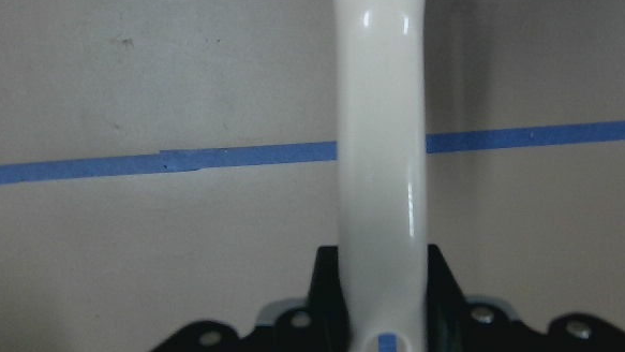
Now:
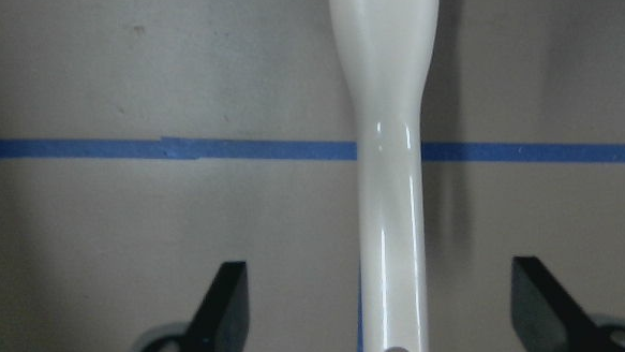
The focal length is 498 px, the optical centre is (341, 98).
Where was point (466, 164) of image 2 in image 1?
[477, 153]
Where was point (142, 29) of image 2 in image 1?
[129, 42]
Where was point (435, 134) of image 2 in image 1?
[444, 125]
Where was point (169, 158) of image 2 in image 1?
[171, 171]
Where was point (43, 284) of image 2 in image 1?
[55, 308]
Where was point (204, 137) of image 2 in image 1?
[204, 148]
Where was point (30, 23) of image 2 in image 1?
[14, 44]
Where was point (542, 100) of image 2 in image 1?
[551, 82]
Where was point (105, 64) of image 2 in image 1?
[95, 81]
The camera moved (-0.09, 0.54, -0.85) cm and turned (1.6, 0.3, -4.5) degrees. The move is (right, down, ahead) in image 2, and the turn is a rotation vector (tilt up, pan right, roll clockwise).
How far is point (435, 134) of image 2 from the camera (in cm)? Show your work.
In image 1: (444, 125)
Lens distortion: small
Corrected for the turn = (444, 125) rotated by (-1.6, -0.3, 4.5) degrees = (439, 147)
Shift in y = 147 − 134 = 13 px
Pixels from centre = 147 − 98 = 49 px
Depth = (focal length × move down − pixels from centre × move ahead) ÷ shift = (498 × 0.54 − 49 × (-0.85)) ÷ 13 = (268.92 − (-41.65)) ÷ 13 = 310.57 ÷ 13 = 23.9 cm
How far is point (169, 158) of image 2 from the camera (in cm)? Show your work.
In image 1: (171, 171)
Lens distortion: small
Corrected for the turn = (171, 171) rotated by (-1.6, -0.3, 4.5) degrees = (162, 172)
Shift in y = 172 − 158 = 14 px
Pixels from centre = 172 − 98 = 74 px
Depth = (focal length × move down − pixels from centre × move ahead) ÷ shift = (498 × 0.54 − 74 × (-0.85)) ÷ 14 = (268.92 − (-62.9)) ÷ 14 = 331.82 ÷ 14 = 23.7 cm
